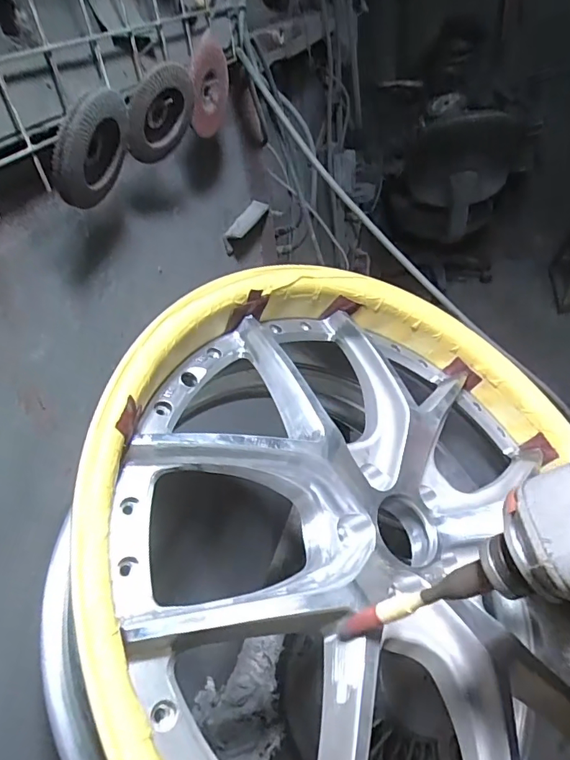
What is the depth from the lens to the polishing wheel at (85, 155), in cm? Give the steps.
Edges: (109, 88), (72, 206)
Actual size across the view ≈ 10.6 cm
Size in the image = √((109 − 72)² + (206 − 88)²) = 124 px
Focal length ≈ 470 px
Distance from the camera = focal length × actual size ÷ size in the image = 470 × 10.6 ÷ 124 = 40.2 cm
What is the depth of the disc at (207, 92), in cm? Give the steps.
Edges: (207, 33), (210, 138)
Actual size across the view ≈ 12.4 cm
Size in the image = √((210 − 207)² + (138 − 33)²) = 105 px
Distance from the camera = focal length × actual size ÷ size in the image = 470 × 12.4 ÷ 105 = 55.5 cm
